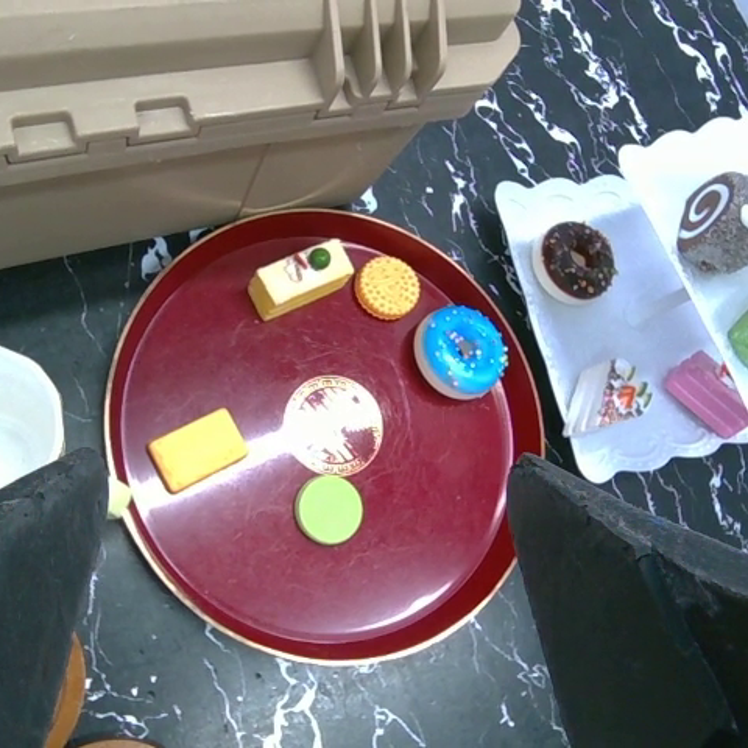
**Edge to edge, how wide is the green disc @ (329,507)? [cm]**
about 4.5 centimetres

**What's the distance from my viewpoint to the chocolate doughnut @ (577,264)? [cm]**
about 53.2 centimetres

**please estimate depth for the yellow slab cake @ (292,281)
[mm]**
about 441 millimetres

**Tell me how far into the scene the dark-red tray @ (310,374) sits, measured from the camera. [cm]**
about 46.6 centimetres

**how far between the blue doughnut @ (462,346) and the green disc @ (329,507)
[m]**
about 0.147 metres

